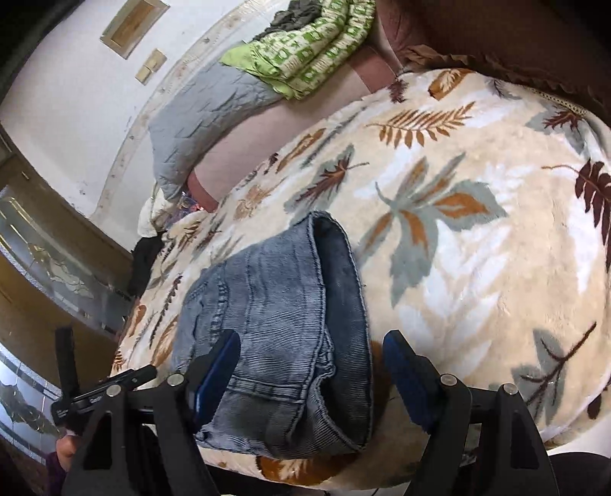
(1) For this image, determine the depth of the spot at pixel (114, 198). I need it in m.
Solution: 1.026 m
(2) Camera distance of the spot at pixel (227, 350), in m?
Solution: 0.096 m
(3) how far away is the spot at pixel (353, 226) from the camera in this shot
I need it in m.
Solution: 0.236 m
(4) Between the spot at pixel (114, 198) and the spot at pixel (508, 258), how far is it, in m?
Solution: 1.675 m
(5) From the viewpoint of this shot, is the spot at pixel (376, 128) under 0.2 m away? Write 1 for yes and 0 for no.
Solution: 0
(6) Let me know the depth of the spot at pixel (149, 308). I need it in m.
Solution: 0.603 m
